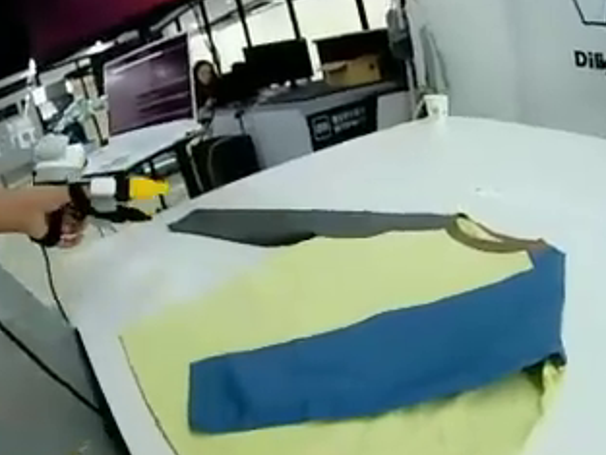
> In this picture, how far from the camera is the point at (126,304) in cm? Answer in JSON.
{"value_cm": 47.0}
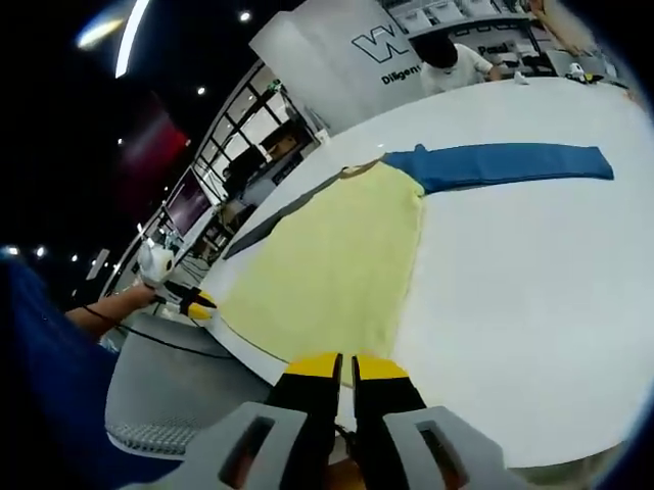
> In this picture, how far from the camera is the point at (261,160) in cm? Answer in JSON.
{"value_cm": 286.4}
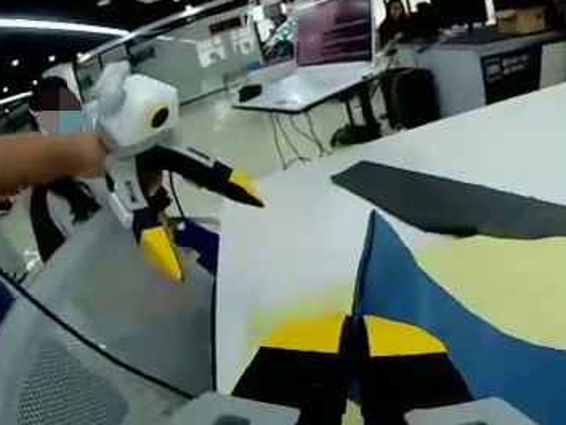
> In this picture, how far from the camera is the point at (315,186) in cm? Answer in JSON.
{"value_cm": 59.3}
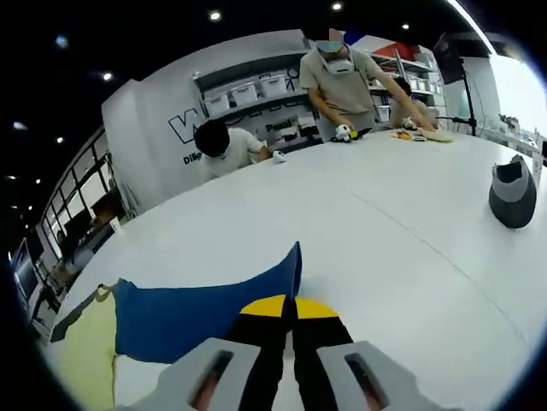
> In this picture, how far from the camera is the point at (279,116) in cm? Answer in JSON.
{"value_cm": 228.2}
